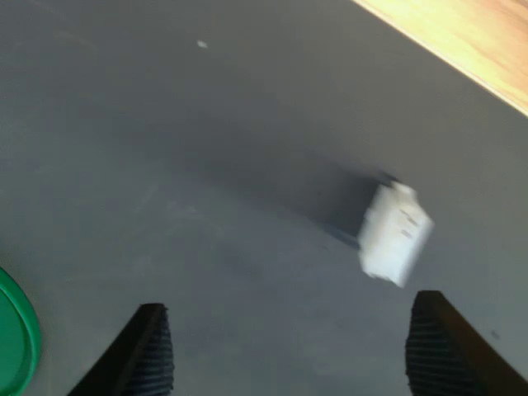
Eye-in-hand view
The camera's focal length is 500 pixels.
Would you mind estimating how wide the white terminal at (397,227) is? Reply in plain English.
=> It's about 25mm across.
Which one's further back, the green lid at (19,322) or the white terminal at (397,227)? Reply in plain English.
=> the green lid
